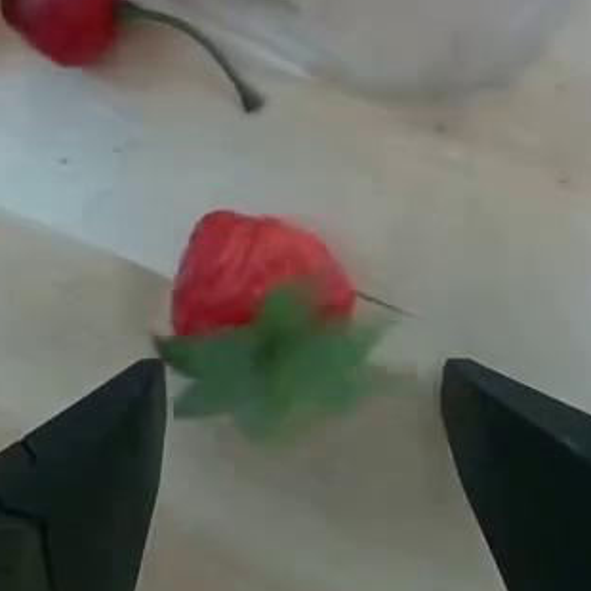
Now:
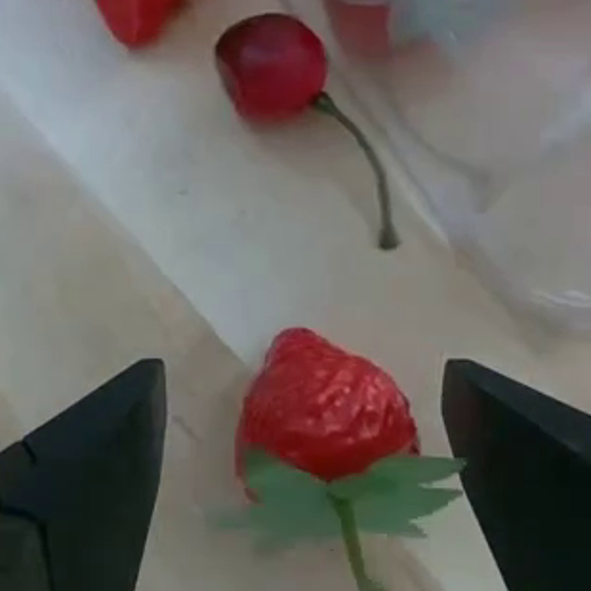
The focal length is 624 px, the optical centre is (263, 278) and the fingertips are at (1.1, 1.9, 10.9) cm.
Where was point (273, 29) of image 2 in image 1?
out of view
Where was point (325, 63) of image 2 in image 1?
out of view
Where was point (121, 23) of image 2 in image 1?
out of view
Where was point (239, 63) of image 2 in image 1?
[22, 17]
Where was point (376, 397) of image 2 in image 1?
[278, 244]
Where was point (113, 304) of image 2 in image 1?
[53, 287]
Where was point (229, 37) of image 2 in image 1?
out of view
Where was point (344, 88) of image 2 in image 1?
out of view
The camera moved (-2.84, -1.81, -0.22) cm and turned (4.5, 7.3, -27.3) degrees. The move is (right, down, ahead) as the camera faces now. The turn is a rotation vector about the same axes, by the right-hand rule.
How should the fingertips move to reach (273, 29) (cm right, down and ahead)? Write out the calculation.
Match in image 1: out of view, so can't triangulate
Estimated depth ≈ 11.7 cm
Right of the camera = (x − centre x) × depth ÷ focal length = (273 − 263) × 11.7 ÷ 624 = 0.2 cm
Down from the camera = (y − centre y) × depth ÷ focal length = (29 − 278) × 11.7 ÷ 624 = -4.7 cm
From the fingertips = (right, down, depth) − fingertips = (0.2, -4.7, 11.7) − (1.1, 1.9, 10.9) = (-0.9, -6.6, 0.8) cm
Between the fingers? no
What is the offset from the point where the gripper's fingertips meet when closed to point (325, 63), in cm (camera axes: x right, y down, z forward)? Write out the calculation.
Match in image 1: out of view, so can't triangulate
Estimated depth ≈ 12.0 cm
Right of the camera = (x − centre x) × depth ÷ focal length = (325 − 263) × 12.0 ÷ 624 = 1.2 cm
Down from the camera = (y − centre y) × depth ÷ focal length = (63 − 278) × 12.0 ÷ 624 = -4.1 cm
From the fingertips = (right, down, depth) − fingertips = (1.2, -4.1, 12.0) − (1.1, 1.9, 10.9) = (0.1, -6.0, 1.1) cm
Between the fingers? no
